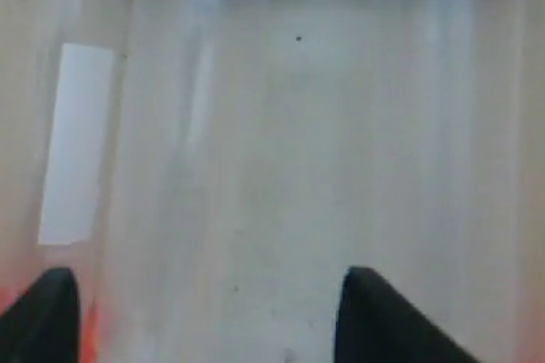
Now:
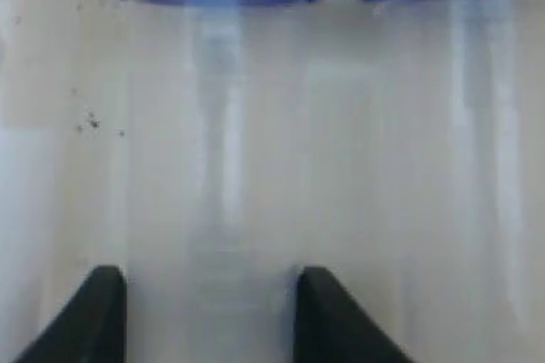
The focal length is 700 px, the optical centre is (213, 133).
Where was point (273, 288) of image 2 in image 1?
moved
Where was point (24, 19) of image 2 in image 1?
out of view
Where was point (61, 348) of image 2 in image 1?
on the gripper
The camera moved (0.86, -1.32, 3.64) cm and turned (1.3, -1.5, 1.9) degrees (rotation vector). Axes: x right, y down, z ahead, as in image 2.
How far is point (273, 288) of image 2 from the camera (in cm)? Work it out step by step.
Same point in image 1: it moved, so can't triangulate
Depth by eye ≈ 11.1 cm
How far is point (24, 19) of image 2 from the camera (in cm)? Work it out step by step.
Same point in image 1: out of view, so can't triangulate
Depth by eye ≈ 12.9 cm
